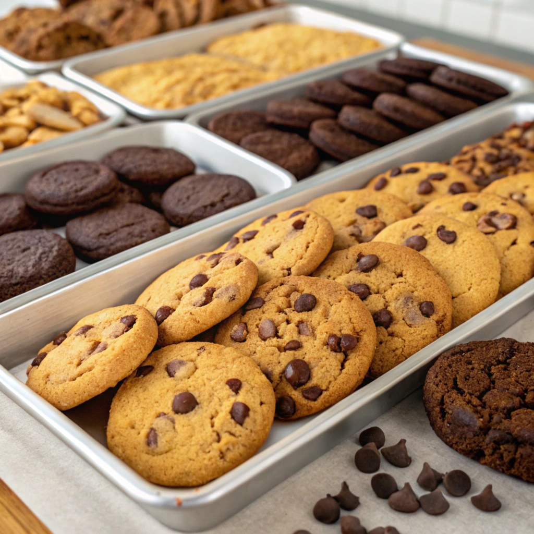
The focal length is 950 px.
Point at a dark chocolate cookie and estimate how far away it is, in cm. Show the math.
Pixel: (114, 230)
Endpoints: (68, 240), (164, 219)
Size in the image = √((164 - 68)² + (240 - 219)²) = 98 px
Real size ≈ 5.7 cm
Distance from the camera = focal length · real size / size in the image = 950 · 5.7 / 98 = 55.3 cm
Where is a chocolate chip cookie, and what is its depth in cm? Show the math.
Pixel: (190, 413)
Endpoints: (108, 445), (270, 384)
Size in the image = √((270 - 108)² + (445 - 384)²) = 173 px
Real size ≈ 7.4 cm
Distance from the camera = focal length · real size / size in the image = 950 · 7.4 / 173 = 40.6 cm
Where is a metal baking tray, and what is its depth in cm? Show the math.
Pixel: (204, 39)
Endpoints: (68, 76), (399, 34)
Size in the image = √((399 - 68)² + (76 - 34)²) = 334 px
Real size ≈ 28.9 cm
Distance from the camera = focal length · real size / size in the image = 950 · 28.9 / 334 = 82.2 cm
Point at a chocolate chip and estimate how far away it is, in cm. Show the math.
Pixel: (368, 459)
Endpoints: (365, 472), (371, 441)
Size in the image = √((371 - 365)² + (472 - 441)²) = 32 px
Real size ≈ 1.3 cm
Distance from the camera = focal length · real size / size in the image = 950 · 1.3 / 32 = 38.6 cm
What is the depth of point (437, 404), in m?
0.417
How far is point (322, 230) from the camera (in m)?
0.483
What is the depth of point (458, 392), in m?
0.417
